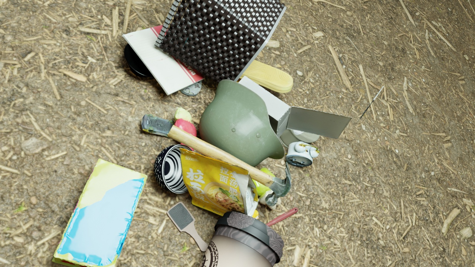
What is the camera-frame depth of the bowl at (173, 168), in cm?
85.0
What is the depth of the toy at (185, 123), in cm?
92.1
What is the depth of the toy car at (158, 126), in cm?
91.3
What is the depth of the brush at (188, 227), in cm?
83.6
